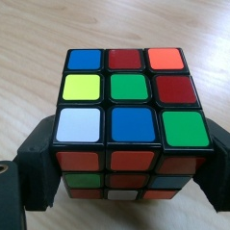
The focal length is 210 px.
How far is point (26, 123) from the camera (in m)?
0.15
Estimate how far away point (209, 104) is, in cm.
16.7
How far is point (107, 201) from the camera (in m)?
0.12
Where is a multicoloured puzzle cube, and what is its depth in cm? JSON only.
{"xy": [130, 96], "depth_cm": 8.0}
